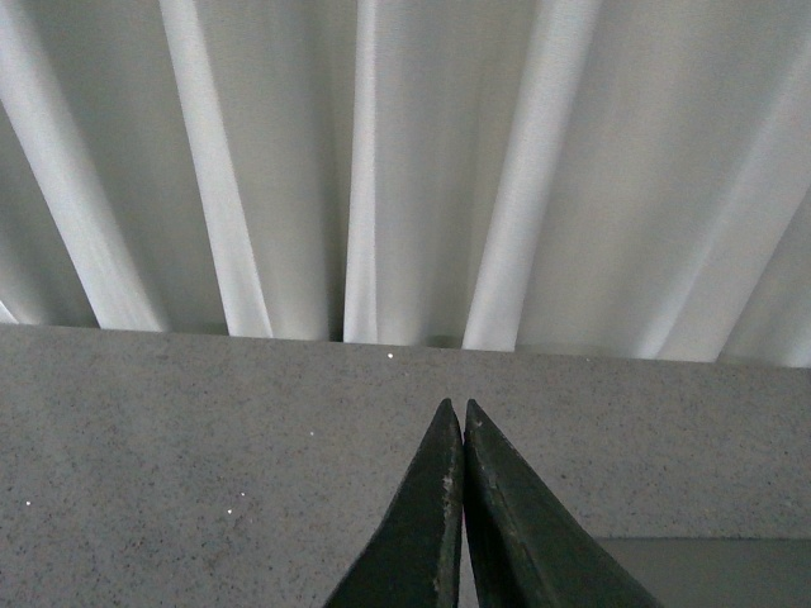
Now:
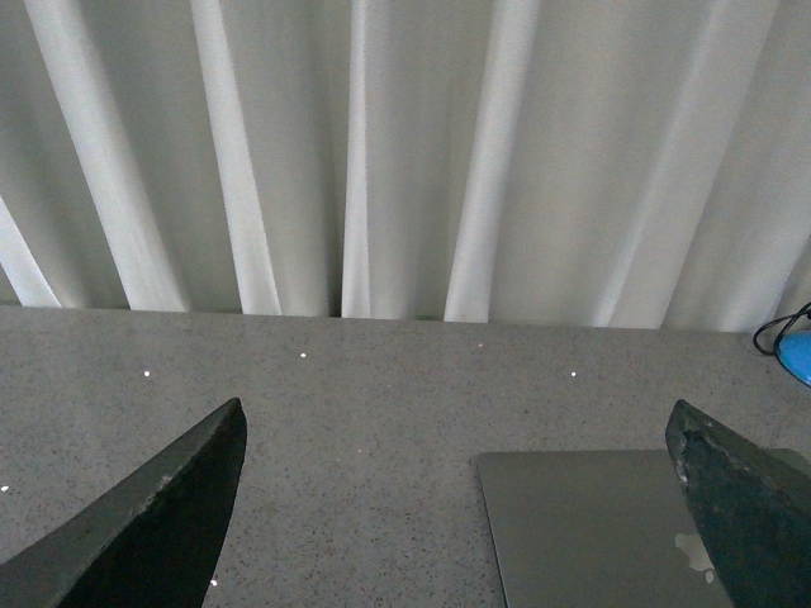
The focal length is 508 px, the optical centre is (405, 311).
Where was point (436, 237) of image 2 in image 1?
[457, 252]
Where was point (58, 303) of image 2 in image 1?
[14, 319]
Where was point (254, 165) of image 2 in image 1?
[235, 167]
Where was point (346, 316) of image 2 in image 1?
[349, 340]
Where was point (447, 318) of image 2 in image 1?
[467, 346]
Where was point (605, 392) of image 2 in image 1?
[657, 449]
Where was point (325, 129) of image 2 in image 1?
[325, 122]
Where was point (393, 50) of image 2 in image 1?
[412, 23]
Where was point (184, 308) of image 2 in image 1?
[159, 328]
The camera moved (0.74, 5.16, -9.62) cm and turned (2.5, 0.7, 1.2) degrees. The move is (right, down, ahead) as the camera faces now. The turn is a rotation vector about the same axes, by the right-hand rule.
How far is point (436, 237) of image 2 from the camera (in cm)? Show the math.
Match in image 1: (457, 252)
Lens distortion: small
Corrected for the turn = (457, 252) rotated by (-2.5, -0.7, -1.2) degrees = (450, 273)
Parallax in y = 273 - 237 = 36 px
Pixels from centre = 273 - 311 = -38 px
Depth = (focal length * move down - pixels from centre * move ahead) / parallax = (508 * 5.16 - (-38) * (-9.62)) / 36 = (2621.28 - 365.56) / 36 = 2255.72 / 36 = 62.7 cm
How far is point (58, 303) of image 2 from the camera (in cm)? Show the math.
Match in image 1: (14, 319)
Lens distortion: small
Corrected for the turn = (14, 319) rotated by (-2.5, -0.7, -1.2) degrees = (4, 350)
Parallax in x = 4 - 58 = -54 px
Pixels from centre = 4 - 405 = -401 px
Depth = (focal length * move right - pixels from centre * move ahead) / parallax = (508 * 0.74 - (-401) * (-9.62)) / (-54) = (375.92 - 3857.62) / (-54) = -3481.7 / (-54) = 64.5 cm
